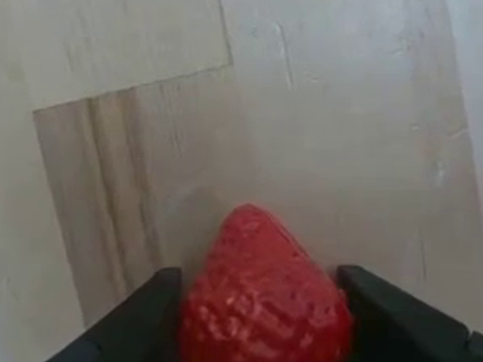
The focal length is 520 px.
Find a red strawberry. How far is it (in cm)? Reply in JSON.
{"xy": [266, 314], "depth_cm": 8.9}
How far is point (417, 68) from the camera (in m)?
0.111
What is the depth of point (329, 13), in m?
0.111
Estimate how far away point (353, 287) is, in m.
0.098
